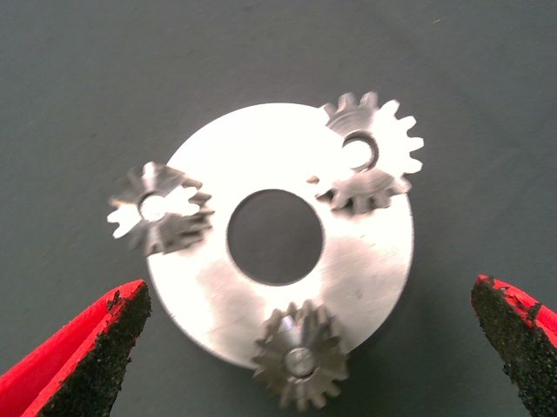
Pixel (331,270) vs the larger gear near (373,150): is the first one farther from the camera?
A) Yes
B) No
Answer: A
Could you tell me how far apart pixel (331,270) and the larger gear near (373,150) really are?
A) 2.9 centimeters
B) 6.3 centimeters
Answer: B
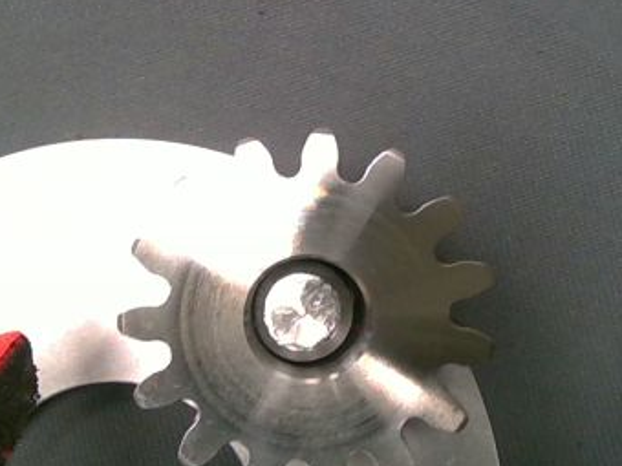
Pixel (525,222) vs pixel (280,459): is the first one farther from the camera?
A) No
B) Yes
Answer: B
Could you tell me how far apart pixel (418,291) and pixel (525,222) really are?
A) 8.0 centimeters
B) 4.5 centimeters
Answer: B
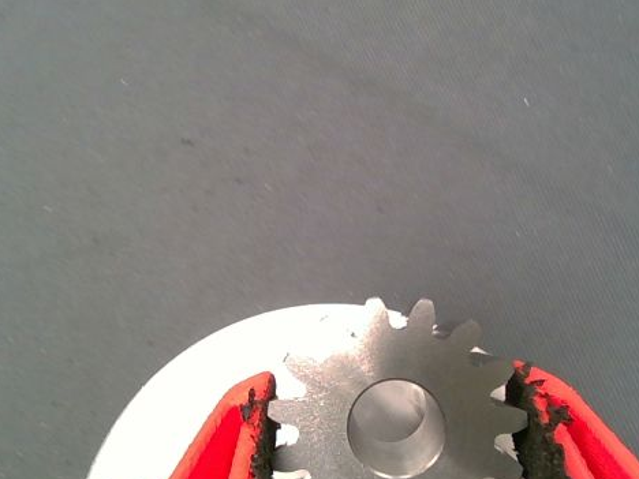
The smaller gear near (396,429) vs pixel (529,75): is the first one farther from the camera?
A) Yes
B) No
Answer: B
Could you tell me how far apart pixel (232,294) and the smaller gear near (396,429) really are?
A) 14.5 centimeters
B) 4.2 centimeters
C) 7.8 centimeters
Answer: C
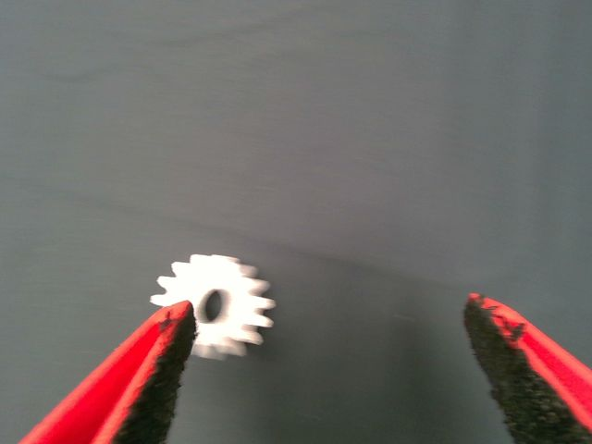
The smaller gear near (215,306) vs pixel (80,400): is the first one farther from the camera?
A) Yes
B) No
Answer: A
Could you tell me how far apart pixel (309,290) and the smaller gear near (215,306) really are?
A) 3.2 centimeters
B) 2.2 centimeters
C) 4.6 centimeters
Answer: C
